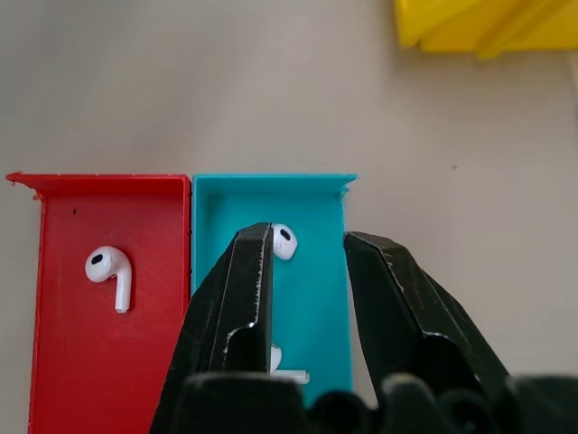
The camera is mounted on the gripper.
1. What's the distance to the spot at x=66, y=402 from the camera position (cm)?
15.0 cm.
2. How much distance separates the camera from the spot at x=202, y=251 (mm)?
161 mm.
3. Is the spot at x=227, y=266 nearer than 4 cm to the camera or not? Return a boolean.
False
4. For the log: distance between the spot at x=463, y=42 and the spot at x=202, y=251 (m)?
0.174 m.
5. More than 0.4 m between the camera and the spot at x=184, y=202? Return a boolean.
False
